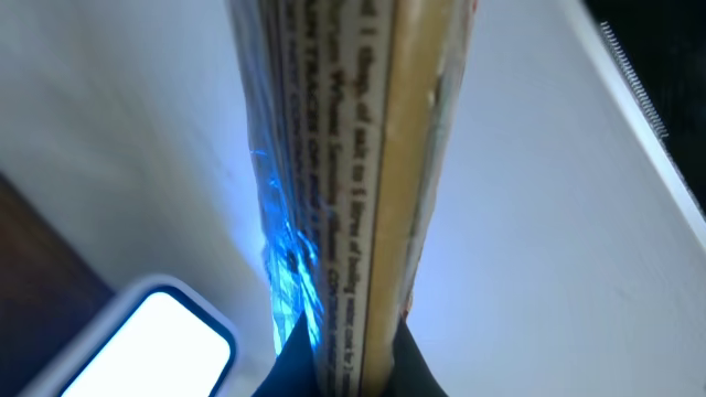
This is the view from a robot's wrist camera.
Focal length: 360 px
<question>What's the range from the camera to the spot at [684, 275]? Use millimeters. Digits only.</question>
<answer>213</answer>
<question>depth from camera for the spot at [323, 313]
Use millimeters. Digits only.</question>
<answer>62</answer>
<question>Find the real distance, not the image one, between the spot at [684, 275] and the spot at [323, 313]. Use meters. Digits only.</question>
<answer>0.256</answer>
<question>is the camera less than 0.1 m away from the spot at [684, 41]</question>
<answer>No</answer>
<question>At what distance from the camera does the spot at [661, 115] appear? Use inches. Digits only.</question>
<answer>7.6</answer>
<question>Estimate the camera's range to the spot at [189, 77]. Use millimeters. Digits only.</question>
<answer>221</answer>
